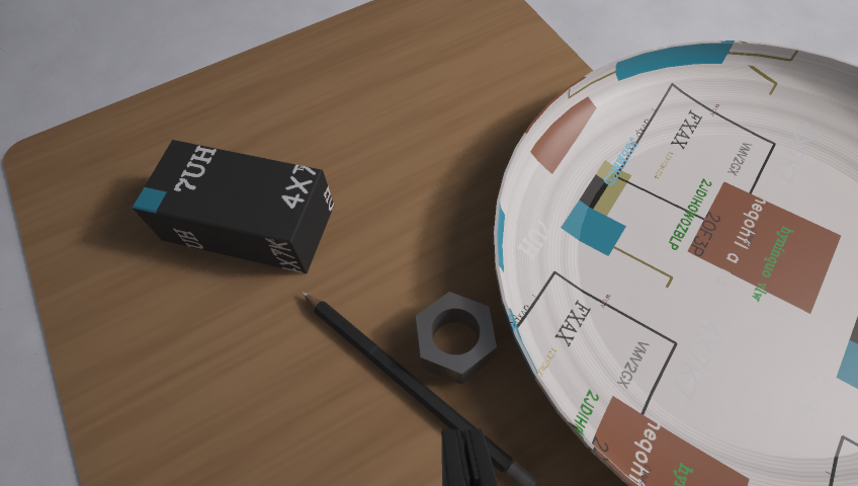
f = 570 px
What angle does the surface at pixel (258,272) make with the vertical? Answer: 90°
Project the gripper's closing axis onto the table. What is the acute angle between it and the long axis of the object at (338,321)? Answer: 42°
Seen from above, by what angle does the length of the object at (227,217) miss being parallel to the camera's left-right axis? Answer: 15°
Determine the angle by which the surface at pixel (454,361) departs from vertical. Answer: 90°
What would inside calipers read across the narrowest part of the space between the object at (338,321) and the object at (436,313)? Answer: 0.005 meters
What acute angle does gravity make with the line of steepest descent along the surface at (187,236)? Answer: 0°
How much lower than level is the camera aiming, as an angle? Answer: 61°
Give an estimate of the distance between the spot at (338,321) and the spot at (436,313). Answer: 0.046 meters
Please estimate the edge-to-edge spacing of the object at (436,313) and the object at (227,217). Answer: 0.061 meters
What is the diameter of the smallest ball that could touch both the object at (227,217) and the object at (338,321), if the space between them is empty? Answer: 0.011 meters
